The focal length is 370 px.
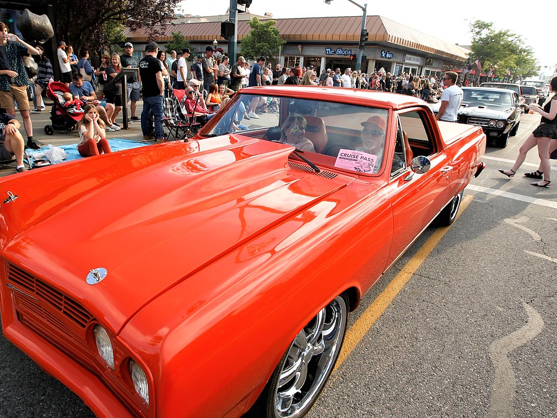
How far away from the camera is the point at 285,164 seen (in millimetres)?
2622

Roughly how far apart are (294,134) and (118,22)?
1955cm

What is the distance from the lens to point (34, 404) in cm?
179

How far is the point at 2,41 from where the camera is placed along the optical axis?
17.7 ft

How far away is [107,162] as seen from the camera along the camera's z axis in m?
2.51

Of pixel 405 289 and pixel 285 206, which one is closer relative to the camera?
pixel 285 206

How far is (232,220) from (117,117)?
9.74 m

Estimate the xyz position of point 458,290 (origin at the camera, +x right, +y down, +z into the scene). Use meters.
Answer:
(1.55, 0.71, 3.34)

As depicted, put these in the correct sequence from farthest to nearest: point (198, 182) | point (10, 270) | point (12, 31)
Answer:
point (12, 31)
point (198, 182)
point (10, 270)

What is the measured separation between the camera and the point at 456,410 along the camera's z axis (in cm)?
214

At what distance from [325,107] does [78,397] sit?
2512mm

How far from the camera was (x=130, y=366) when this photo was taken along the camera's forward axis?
126 centimetres

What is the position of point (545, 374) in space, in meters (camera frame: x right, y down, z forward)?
(1.70, 1.05, 2.50)

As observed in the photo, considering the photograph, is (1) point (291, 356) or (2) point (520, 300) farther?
(2) point (520, 300)

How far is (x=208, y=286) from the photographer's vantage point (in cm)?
138

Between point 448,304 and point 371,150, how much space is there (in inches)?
57.4

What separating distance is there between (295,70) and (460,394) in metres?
12.3

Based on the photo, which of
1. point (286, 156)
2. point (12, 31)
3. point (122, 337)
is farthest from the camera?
point (12, 31)

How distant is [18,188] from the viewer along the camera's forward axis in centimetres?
205

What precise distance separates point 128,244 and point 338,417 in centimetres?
141

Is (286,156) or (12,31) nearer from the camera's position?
(286,156)

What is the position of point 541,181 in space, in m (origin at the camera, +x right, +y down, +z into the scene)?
(4.68, -0.50, 6.97)

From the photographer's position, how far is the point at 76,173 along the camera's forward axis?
2306mm
